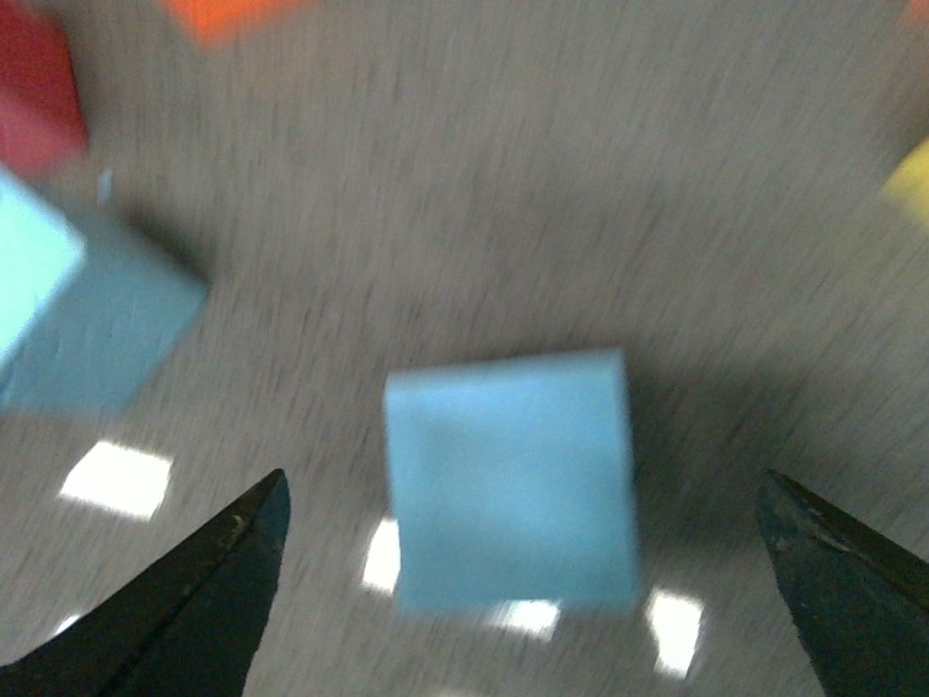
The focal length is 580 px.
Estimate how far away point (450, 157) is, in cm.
21.3
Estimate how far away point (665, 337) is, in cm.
19.1
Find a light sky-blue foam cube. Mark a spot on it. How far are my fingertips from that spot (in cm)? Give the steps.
Where the fingertips would meet: at (510, 485), depth: about 10.0 cm
Light sky-blue foam cube: at (511, 450), depth: about 13.4 cm
Forward = object depth - fingertip depth = 13.4 - 10.0 = 3.4 cm
Right of the fingertips: about 0.3 cm
Down from the fingertips: about -0.1 cm
Straight-line distance = sqrt(forward^2 + right^2 + down^2) = sqrt(3.4^2 + 0.3^2 + (-0.1)^2) = 3.4 cm
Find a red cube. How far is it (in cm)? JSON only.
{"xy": [44, 129], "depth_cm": 22.6}
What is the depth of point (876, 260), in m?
0.183
